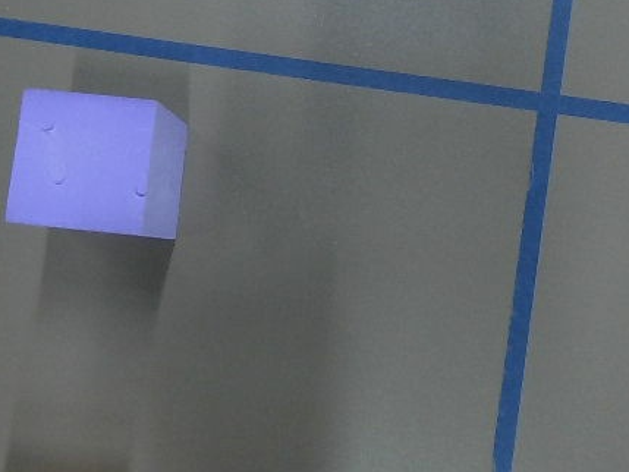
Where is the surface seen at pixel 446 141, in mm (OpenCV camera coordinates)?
(69, -49, 349)

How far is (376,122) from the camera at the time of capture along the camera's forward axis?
35.1 centimetres

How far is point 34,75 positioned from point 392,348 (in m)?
0.24

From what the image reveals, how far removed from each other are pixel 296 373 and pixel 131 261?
0.339 ft

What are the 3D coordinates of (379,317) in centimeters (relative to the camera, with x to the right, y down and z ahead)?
(3.3, 4.1, 34.8)

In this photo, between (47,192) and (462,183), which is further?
(462,183)

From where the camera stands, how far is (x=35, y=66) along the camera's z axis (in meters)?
0.36

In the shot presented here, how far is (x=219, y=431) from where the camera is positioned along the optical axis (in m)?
0.35

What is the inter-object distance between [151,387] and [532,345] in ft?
0.64

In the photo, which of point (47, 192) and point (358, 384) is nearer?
point (47, 192)

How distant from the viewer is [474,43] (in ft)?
1.15

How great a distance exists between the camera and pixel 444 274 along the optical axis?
347mm

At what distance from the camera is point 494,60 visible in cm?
34.9

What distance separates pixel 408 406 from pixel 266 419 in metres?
0.07

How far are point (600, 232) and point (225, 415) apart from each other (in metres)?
0.21

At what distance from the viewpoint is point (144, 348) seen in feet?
1.16

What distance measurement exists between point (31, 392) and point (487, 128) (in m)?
0.27

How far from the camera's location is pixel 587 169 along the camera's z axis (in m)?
0.34

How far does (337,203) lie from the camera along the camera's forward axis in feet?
1.15

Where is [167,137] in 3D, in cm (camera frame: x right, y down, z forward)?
(-7.0, -4.7, 32.0)
